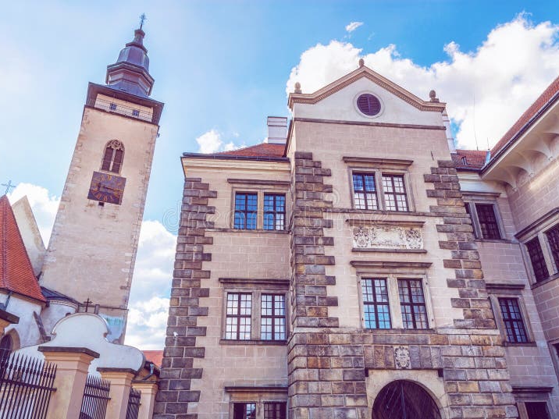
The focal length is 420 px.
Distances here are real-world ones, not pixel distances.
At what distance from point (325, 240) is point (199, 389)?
18.8 ft

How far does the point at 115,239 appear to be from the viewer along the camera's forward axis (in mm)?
25883

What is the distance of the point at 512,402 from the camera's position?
1116 cm

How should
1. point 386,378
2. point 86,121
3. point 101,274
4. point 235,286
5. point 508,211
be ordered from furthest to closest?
1. point 86,121
2. point 101,274
3. point 508,211
4. point 235,286
5. point 386,378

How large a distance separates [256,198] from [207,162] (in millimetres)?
2248

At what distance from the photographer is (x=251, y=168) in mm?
15637

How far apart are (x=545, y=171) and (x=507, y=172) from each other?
155cm

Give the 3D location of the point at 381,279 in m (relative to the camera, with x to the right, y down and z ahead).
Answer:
(3.13, 2.16, 12.83)

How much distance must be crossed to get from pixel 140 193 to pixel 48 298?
958 centimetres

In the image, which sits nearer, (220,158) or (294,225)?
(294,225)

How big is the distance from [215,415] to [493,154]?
15.9 m

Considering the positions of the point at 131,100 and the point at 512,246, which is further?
the point at 131,100

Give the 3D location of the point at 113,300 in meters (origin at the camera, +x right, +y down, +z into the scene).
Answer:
(-9.53, 5.25, 24.07)

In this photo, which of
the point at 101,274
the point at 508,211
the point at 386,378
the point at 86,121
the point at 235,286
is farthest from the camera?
the point at 86,121

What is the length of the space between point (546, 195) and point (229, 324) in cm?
1186

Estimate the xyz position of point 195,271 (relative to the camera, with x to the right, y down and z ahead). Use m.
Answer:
(-2.74, 2.04, 13.65)

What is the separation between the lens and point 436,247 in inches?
522

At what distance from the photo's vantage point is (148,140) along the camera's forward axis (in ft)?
101

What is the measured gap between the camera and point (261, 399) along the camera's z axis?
479 inches

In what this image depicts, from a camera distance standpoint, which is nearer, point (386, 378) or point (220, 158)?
point (386, 378)

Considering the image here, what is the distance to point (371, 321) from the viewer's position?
1220 cm

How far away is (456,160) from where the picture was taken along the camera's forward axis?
1872 cm

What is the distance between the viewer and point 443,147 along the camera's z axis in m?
15.3
